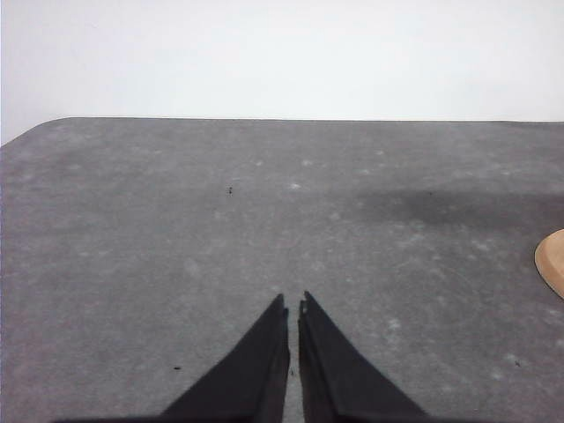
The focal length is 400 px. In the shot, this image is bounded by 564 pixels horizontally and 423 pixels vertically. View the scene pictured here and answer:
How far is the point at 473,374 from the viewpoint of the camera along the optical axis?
0.839ft

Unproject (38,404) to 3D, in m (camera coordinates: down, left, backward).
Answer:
(0.112, 0.147, -0.231)

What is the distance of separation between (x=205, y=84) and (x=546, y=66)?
0.581 metres

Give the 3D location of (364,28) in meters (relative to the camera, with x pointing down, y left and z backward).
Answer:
(-0.294, -0.114, -0.649)

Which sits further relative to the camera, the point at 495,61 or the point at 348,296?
the point at 495,61

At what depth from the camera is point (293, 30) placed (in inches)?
25.53

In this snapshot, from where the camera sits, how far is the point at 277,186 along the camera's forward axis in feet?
1.593

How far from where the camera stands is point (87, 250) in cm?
36.4

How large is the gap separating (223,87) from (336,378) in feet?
2.210

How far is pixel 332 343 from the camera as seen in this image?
94 mm

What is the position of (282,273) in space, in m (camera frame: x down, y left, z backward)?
(0.053, 0.009, -0.340)

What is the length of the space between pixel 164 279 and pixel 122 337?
62 millimetres

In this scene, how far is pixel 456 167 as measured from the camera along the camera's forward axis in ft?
1.786

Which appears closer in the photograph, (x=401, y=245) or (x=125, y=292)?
(x=125, y=292)

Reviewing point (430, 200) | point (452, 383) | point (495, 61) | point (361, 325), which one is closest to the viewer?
point (452, 383)

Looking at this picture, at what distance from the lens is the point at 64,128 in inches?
25.96

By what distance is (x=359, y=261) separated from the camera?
0.357 m

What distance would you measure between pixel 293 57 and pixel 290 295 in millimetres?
479

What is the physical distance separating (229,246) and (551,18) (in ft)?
2.114

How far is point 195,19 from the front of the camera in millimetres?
638

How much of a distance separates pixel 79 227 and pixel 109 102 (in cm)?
38.5

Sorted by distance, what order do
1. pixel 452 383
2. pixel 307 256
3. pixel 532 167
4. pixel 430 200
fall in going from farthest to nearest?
pixel 532 167
pixel 430 200
pixel 307 256
pixel 452 383

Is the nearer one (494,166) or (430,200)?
(430,200)
